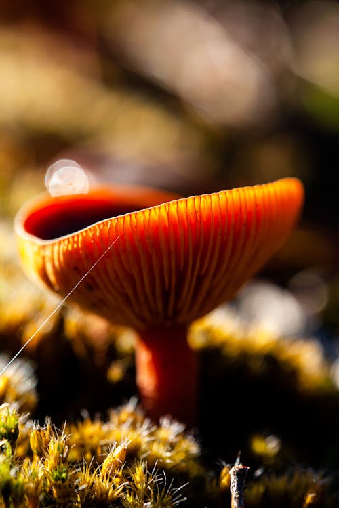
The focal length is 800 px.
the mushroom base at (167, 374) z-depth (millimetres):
102
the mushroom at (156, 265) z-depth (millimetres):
87
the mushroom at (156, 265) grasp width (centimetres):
3
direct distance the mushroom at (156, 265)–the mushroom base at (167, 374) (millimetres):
20
